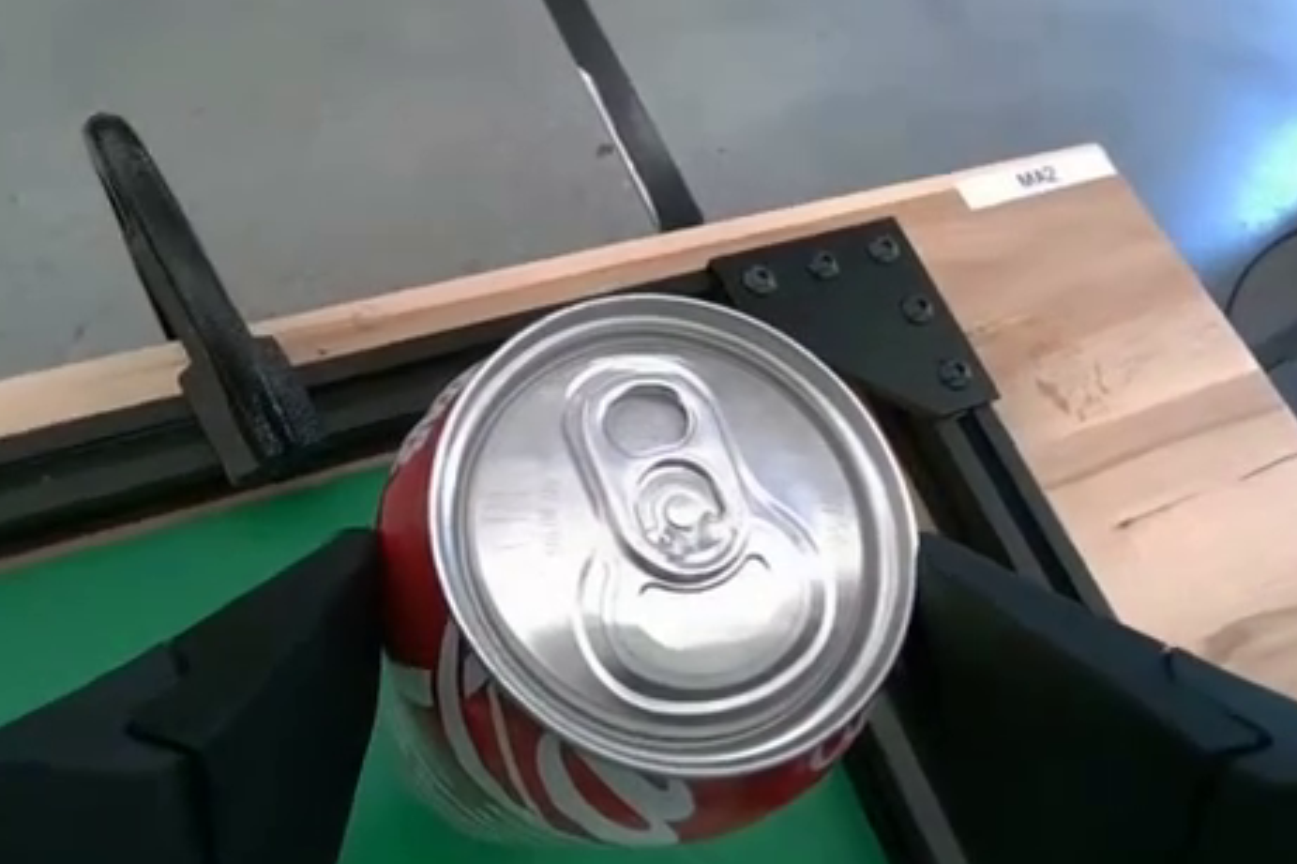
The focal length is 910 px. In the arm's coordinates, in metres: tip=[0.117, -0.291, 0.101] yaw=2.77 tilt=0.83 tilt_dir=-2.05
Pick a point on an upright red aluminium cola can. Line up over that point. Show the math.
Upright red aluminium cola can: at (645, 567)
Going straight down, the gripper lands at: (644, 570)
Offset right in the picture ≈ -0.003 m
Offset up in the picture ≈ -0.004 m
Picture right, in the arm's axes = (cos(yaw), sin(yaw)) = (cos(2.77), sin(2.77)) = (-0.932, 0.363)
Picture up, in the arm's axes = (-sin(yaw), cos(yaw)) = (-0.363, -0.932)
Move = offset right × picture right + offset up × picture up = -0.003 × (-0.932, 0.363) + (-0.004) × (-0.363, -0.932) = (0.004, 0.003) m
Goal = tip + move = (0.117, -0.291) + (0.004, 0.003) = (0.121, -0.288) m
Length of the move = √(0.004² + 0.003²) = 0.005 m
Lined up before moving (within 0.02 m)? 0.005 < 0.02, so yes
